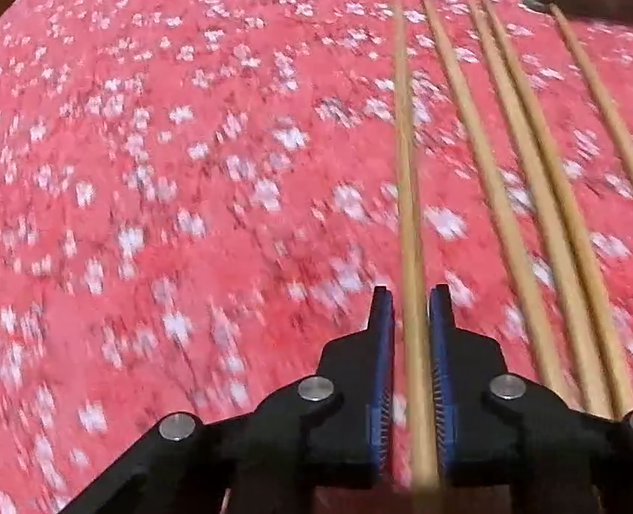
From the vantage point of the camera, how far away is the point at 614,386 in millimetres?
108

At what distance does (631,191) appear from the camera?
140mm

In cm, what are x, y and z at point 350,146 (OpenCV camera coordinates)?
(1.3, -4.2, 16.9)

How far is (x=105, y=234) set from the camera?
163 mm

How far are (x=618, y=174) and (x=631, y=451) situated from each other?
0.128 metres

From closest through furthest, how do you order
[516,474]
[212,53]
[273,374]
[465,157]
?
1. [516,474]
2. [273,374]
3. [465,157]
4. [212,53]

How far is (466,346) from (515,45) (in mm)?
173

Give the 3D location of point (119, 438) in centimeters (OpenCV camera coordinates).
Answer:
(-6.3, 5.7, 12.4)

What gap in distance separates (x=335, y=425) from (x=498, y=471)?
29mm

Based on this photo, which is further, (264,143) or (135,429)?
(264,143)

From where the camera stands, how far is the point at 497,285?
13.3cm

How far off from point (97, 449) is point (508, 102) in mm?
200

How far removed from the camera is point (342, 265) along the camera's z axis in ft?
0.472

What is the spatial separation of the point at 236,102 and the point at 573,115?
0.149 meters

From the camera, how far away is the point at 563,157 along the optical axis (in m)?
0.153

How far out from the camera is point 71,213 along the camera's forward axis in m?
0.171

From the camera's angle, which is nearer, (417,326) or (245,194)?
(417,326)

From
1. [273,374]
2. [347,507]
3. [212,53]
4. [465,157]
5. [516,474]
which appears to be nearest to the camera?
[516,474]

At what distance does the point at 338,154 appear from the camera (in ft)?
0.549

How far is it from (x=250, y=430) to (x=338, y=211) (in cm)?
9.4

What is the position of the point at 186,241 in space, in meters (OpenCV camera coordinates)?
(-0.046, -0.004, 0.156)

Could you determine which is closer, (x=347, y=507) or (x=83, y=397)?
(x=347, y=507)

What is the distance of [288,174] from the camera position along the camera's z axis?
165 millimetres
